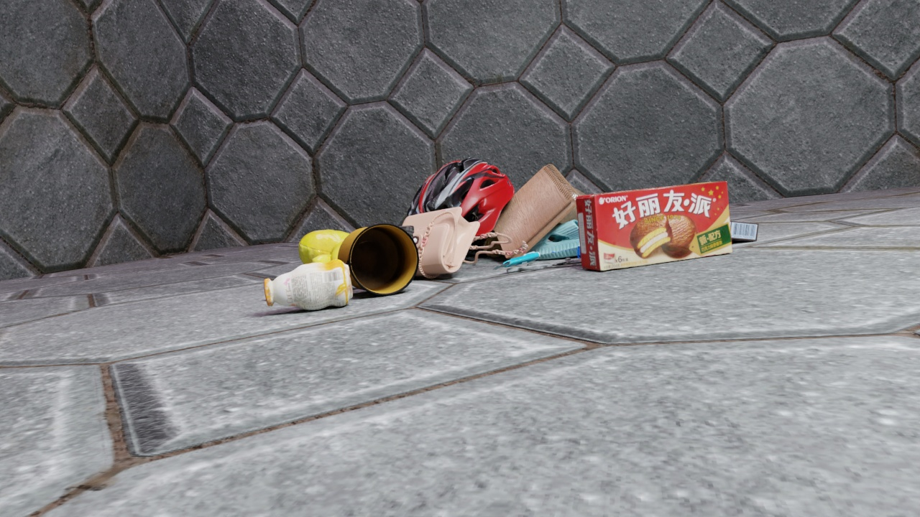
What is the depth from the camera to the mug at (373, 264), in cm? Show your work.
Edges: (337, 257), (418, 257)
Real size across the line of sight ≈ 11.8 cm
Apparent size = 418 - 337 = 81 px
Focal length ≈ 660 px
Depth = focal length * real size / apparent size = 660 * 11.8 / 81 = 96.1 cm
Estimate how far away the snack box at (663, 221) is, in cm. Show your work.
Edges: (579, 235), (730, 219)
Real size across the line of sight ≈ 23.0 cm
Apparent size = sqrt((730 - 579)^2 + (235 - 219)^2) = 152 px
Depth = focal length * real size / apparent size = 660 * 23.0 / 152 = 99.9 cm
